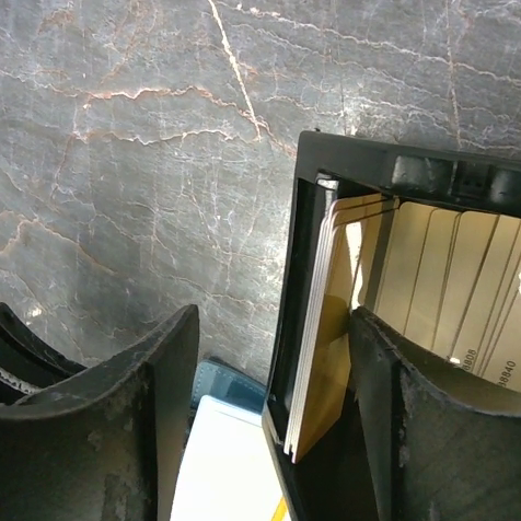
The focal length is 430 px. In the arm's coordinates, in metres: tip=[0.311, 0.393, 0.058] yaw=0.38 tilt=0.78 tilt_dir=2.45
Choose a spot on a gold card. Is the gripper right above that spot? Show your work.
Gold card: at (423, 317)
Spot straight below the gripper: (315, 284)
Offset right in the picture ≈ 0.047 m
Offset up in the picture ≈ -0.007 m
Picture right, in the arm's axes = (cos(yaw), sin(yaw)) = (cos(0.38), sin(0.38)) = (0.929, 0.371)
Picture up, in the arm's axes = (-sin(yaw), cos(yaw)) = (-0.371, 0.929)
Move = offset right × picture right + offset up × picture up = 0.047 × (0.929, 0.371) + (-0.007) × (-0.371, 0.929) = (0.046, 0.011) m
Goal = tip + move = (0.311, 0.393) + (0.046, 0.011) = (0.357, 0.404) m
Distance to move = √(0.046² + 0.011²) = 0.047 m
Lined up (within 0.02 m)? 0.047 ≥ 0.02, so no
